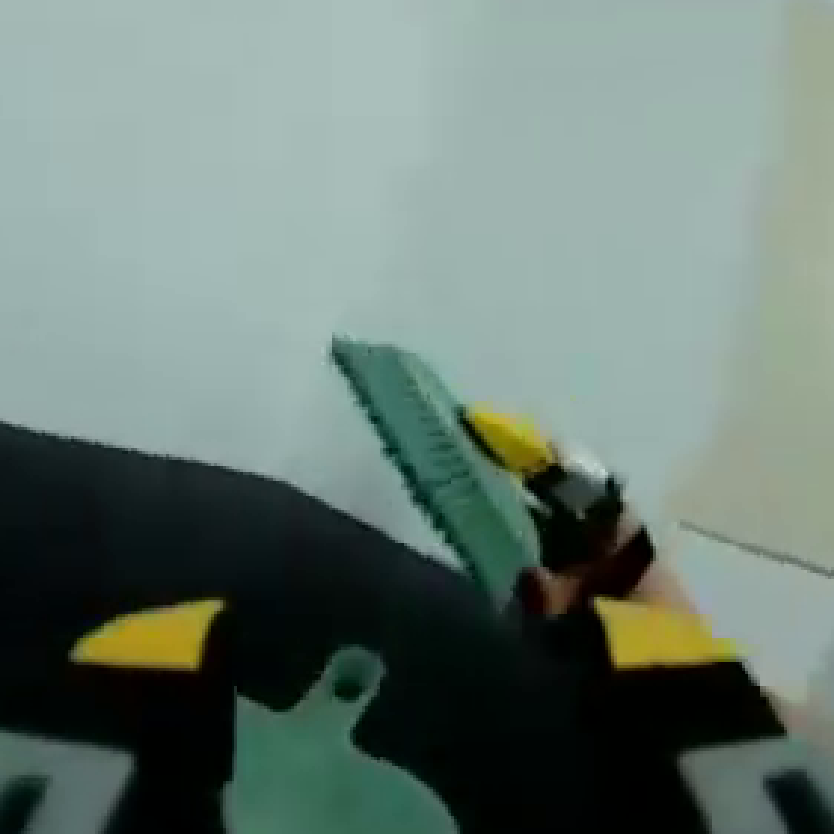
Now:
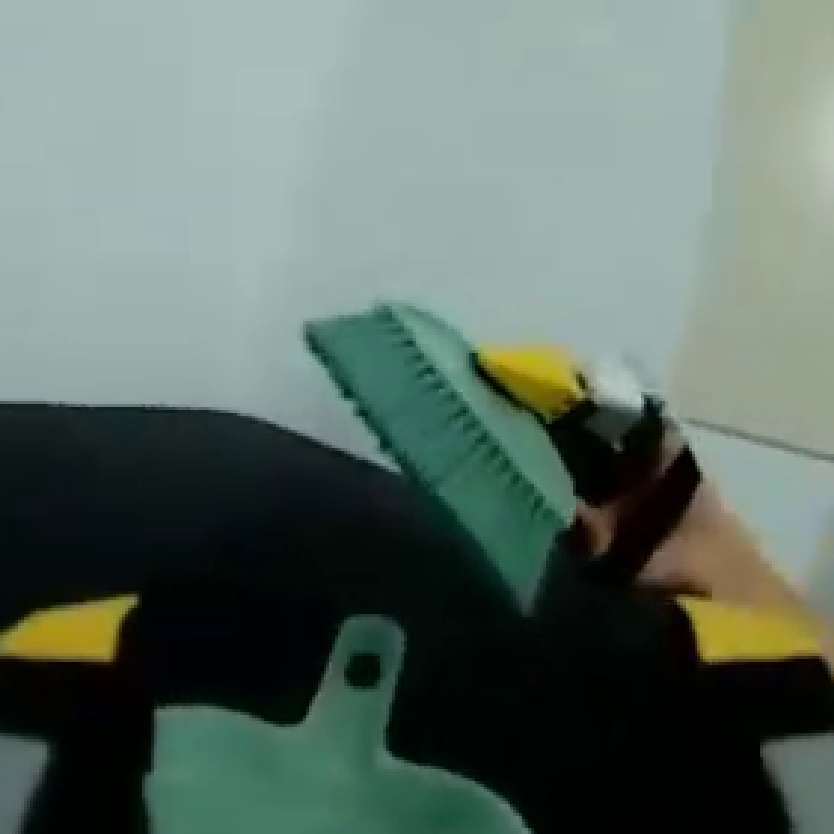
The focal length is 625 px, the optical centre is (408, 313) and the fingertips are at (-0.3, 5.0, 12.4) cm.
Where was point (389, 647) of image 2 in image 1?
[371, 674]
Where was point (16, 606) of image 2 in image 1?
[93, 615]
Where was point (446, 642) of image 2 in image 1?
[417, 686]
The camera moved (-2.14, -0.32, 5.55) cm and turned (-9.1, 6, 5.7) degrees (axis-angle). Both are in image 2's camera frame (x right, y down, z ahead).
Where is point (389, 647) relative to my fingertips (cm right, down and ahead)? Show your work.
Match in image 1: (371, 674)
Lens distortion: too large to triangulate
Depth ≈ 25.8 cm
Right of the camera ≈ -0.9 cm
Down from the camera ≈ 15.4 cm
Offset = (right, down, depth) - fingertips = (-0.9, 15.4, 25.8) - (-0.3, 5.0, 12.4) = (-0.6, 10.4, 13.4) cm
If I closed now, would that point be between the fingertips? no
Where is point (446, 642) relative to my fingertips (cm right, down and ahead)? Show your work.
Match in image 1: (417, 686)
Lens distortion: too large to triangulate
Depth ≈ 31.7 cm
Right of the camera ≈ 2.1 cm
Down from the camera ≈ 18.6 cm
Offset = (right, down, depth) - fingertips = (2.1, 18.6, 31.7) - (-0.3, 5.0, 12.4) = (2.4, 13.6, 19.3) cm
If I closed now, would that point be between the fingertips? no
